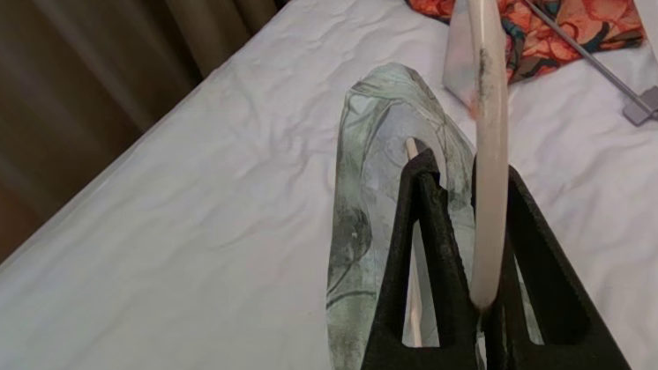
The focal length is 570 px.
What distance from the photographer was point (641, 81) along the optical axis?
0.65 m

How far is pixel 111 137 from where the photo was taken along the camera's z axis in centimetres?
172.1

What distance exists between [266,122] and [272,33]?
0.21m

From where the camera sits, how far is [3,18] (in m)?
1.46

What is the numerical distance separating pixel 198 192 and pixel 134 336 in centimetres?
19.1

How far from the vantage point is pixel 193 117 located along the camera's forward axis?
2.731ft

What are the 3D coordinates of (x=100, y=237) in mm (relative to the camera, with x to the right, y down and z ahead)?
(-271, 64, 730)

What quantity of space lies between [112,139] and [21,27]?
365 mm

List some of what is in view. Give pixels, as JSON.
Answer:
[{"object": "hanger", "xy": [487, 93]}]

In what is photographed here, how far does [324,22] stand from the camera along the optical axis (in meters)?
0.90

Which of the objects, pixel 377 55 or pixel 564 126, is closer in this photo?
pixel 564 126

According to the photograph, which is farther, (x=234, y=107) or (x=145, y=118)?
(x=145, y=118)

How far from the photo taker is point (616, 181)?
0.57 m

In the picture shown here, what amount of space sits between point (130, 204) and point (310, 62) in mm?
315

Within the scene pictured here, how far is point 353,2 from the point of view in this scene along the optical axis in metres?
0.92

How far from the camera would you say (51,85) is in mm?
1573

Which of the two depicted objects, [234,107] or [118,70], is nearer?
[234,107]

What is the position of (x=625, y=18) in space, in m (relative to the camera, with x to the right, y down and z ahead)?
(0.388, -0.219, 0.692)
